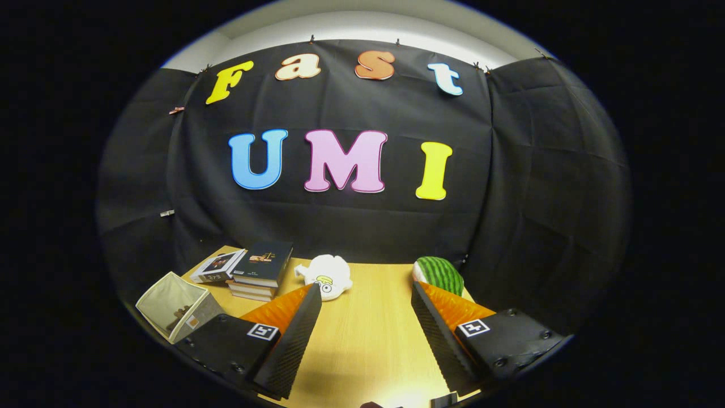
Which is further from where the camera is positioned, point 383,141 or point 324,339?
point 383,141

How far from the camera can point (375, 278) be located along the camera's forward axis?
0.662m

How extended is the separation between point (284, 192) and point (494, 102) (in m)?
1.331

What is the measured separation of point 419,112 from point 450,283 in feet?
2.752

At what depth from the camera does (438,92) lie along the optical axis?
0.726m

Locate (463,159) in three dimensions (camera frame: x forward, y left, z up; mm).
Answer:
(842, -490, 308)

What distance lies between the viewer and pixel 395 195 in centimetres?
86.2

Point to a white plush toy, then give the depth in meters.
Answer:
(327, 275), 0.537 meters

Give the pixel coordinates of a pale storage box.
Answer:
(180,306)

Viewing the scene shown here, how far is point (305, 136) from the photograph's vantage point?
746mm

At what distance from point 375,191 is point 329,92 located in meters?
0.599

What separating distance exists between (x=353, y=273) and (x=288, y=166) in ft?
1.992

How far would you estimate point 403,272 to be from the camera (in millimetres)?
704

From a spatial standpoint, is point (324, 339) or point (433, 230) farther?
point (433, 230)

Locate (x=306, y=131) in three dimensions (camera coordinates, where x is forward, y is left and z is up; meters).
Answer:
(0.739, 0.280, 0.417)

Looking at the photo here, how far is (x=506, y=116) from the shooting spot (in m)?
0.690

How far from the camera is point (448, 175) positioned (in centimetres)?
85.9

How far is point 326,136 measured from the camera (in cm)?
75.6

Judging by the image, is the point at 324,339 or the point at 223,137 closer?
the point at 324,339

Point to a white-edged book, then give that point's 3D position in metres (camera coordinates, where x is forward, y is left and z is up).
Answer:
(216, 267), at (0.475, 0.549, -0.231)
